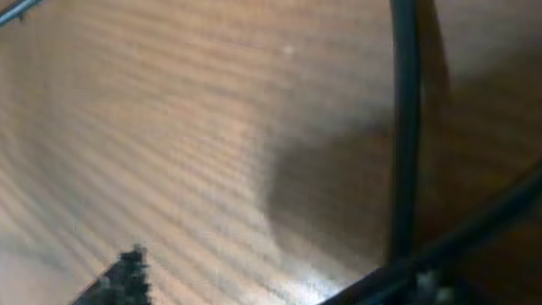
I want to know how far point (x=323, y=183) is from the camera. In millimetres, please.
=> About 108 millimetres from the camera.
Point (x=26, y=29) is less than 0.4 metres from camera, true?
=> Yes.
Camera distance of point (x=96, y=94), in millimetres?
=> About 157 millimetres.
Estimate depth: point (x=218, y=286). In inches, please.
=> 5.2 inches.
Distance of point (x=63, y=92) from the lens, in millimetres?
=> I'd estimate 169 millimetres.
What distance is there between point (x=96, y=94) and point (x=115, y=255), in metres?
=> Straight line: 0.054 metres.
